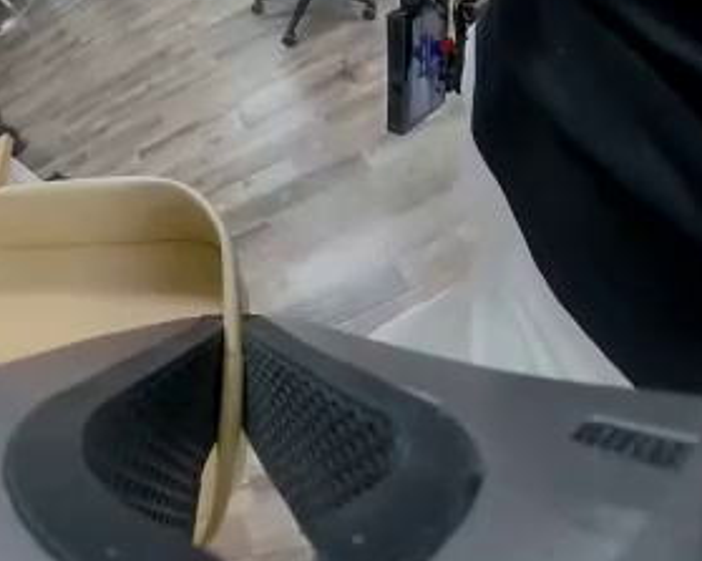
Can you tell me whether the surface at column 94, row 61 or the surface at column 323, row 235 is closer to the camera? surface at column 323, row 235
i need the depth for the surface at column 275, row 285
I need it in inches. Digits only. 46.1
What's the depth of the surface at column 260, row 137 in this frame (inches)? Digits only. 52.5
